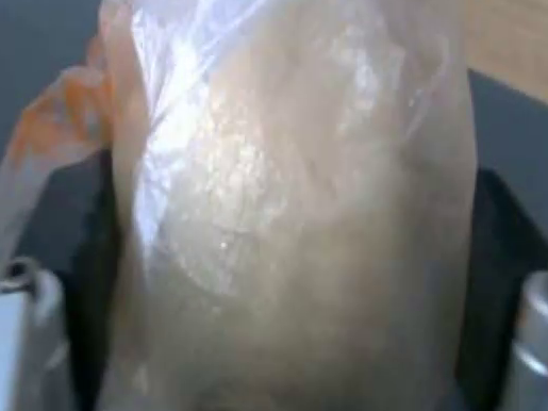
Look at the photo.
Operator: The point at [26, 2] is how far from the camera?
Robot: 18.7 centimeters
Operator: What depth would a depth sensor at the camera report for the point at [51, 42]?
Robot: 17.5 centimeters
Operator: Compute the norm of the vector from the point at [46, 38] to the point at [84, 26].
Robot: 1.4 centimeters
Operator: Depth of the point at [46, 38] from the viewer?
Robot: 17.6 centimeters
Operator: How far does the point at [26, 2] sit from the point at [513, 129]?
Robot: 17.4 centimeters
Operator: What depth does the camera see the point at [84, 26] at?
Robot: 18.1 centimeters
